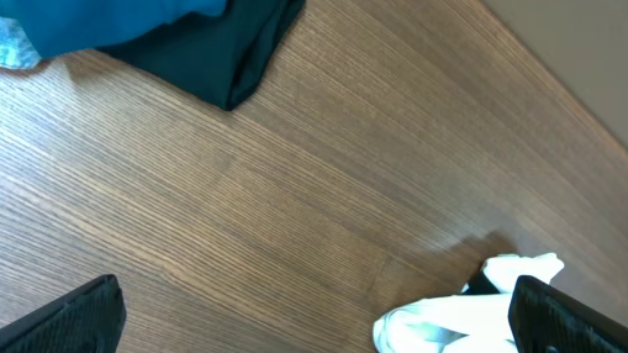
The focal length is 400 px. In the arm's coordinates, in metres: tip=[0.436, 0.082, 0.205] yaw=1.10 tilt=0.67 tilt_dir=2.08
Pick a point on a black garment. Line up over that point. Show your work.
Black garment: pixel (205, 52)
Going straight down, the gripper lands at: (198, 222)
Error right in the image ≈ -0.005 m
Error up in the image ≈ 0.115 m
Image right, in the arm's axes = (cos(yaw), sin(yaw)) = (cos(1.10), sin(1.10)) = (0.454, 0.891)
Image up, in the arm's axes = (-sin(yaw), cos(yaw)) = (-0.891, 0.454)
Move = error right × image right + error up × image up = -0.005 × (0.454, 0.891) + 0.115 × (-0.891, 0.454) = (-0.105, 0.048) m
Target = tip + move = (0.436, 0.082) + (-0.105, 0.048) = (0.331, 0.130) m
Length of the move = √((-0.105)² + 0.048²) = 0.115 m
Already lined up (within 0.02 m)? 0.115 ≥ 0.02, so no
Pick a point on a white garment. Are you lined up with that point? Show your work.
White garment: pixel (416, 331)
Going straight down, the gripper lands at: (198, 222)
Error right in the image ≈ 0.182 m
Error up in the image ≈ -0.095 m
Image right, in the arm's axes = (cos(yaw), sin(yaw)) = (cos(1.10), sin(1.10)) = (0.454, 0.891)
Image up, in the arm's axes = (-sin(yaw), cos(yaw)) = (-0.891, 0.454)
Move = error right × image right + error up × image up = 0.182 × (0.454, 0.891) + (-0.095) × (-0.891, 0.454) = (0.167, 0.119) m
Target = tip + move = (0.436, 0.082) + (0.167, 0.119) = (0.603, 0.201) m
Length of the move = √(0.167² + 0.119²) = 0.205 m
Lined up (within 0.02 m)? 0.205 ≥ 0.02, so no
